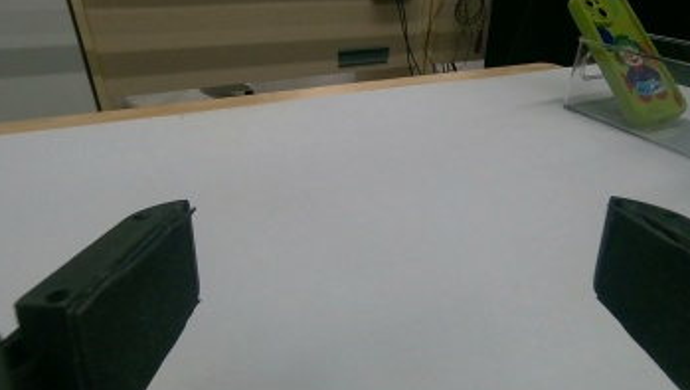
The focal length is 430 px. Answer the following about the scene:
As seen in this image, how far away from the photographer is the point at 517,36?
1.445 metres

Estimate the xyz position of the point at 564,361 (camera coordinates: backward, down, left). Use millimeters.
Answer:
(-180, 70, -93)

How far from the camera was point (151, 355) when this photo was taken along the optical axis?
0.076m

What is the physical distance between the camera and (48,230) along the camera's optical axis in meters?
0.251

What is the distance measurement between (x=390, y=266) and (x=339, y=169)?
0.374 ft

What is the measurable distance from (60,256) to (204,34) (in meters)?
1.283

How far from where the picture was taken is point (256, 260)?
0.764ft

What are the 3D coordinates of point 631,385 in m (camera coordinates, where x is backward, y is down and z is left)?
(-0.171, 0.076, -0.115)

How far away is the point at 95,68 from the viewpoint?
4.198 ft

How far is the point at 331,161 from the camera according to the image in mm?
337

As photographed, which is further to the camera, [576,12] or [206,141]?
[576,12]

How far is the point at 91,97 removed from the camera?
4.252 ft

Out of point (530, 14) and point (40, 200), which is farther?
point (530, 14)

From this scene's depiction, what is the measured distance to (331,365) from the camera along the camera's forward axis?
0.177 m

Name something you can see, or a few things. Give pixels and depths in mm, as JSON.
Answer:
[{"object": "phone", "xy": [627, 58], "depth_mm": 390}]

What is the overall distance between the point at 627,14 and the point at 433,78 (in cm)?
23.9

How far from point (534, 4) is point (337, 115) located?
1.246m
